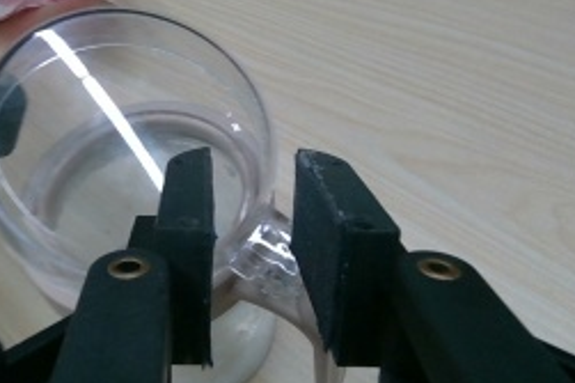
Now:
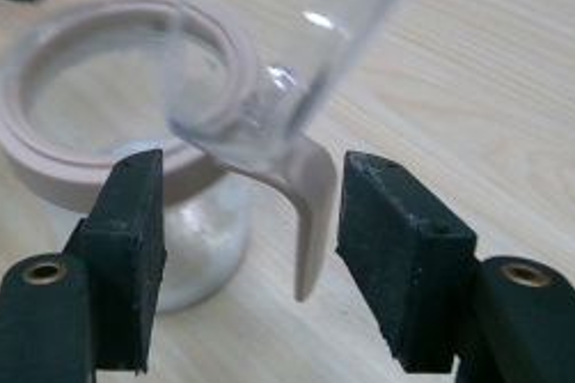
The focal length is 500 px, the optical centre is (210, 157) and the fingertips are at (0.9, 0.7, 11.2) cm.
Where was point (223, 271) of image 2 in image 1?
[253, 363]
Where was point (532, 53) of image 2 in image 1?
[542, 99]
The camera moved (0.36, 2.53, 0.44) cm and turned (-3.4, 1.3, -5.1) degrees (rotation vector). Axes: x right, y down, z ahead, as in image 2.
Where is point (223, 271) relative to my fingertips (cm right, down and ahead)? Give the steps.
In image 1: (253, 363)
Lens distortion: small
Without the rotation = (253, 363) rotated by (3.4, -1.3, 5.1) degrees = (224, 331)
Disparity in y = 331 - 271 = 60 px
Pixels from centre = 331 - 157 = 174 px
Depth = (focal length × move down - pixels from centre × move ahead) / disparity = (500 × 2.53 - 174 × 0.44) / 60 = (1265 - 76.56) / 60 = 1188.44 / 60 = 19.8 cm
Right of the camera = (x - centre x) × depth / focal length = (223 - 210) × 19.8 / 500 = 0.5 cm
Down from the camera = (y - centre y) × depth / focal length = (271 - 157) × 19.8 / 500 = 4.5 cm
Offset = (right, down, depth) - fingertips = (0.5, 4.5, 19.8) - (0.9, 0.7, 11.2) = (-0.4, 3.8, 8.6) cm
If I closed now, would that point be between the fingertips? no
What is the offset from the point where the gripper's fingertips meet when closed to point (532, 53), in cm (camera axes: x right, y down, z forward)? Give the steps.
In image 1: (542, 99)
Lens distortion: small
Without the rotation = (542, 99) rotated by (3.4, -1.3, 5.1) degrees = (533, 99)
Disparity in y = 99 - 53 = 46 px
Pixels from centre = 99 - 157 = -58 px
Depth = (focal length × move down - pixels from centre × move ahead) / disparity = (500 × 2.53 - (-58) × 0.44) / 46 = (1265 - (-25.52)) / 46 = 1290.52 / 46 = 28.1 cm
Right of the camera ≈ 18.4 cm
Down from the camera ≈ -5.9 cm
Offset = (right, down, depth) - fingertips = (18.4, -5.9, 28.1) - (0.9, 0.7, 11.2) = (17.5, -6.6, 16.9) cm
If I closed now, would that point be between the fingertips? no
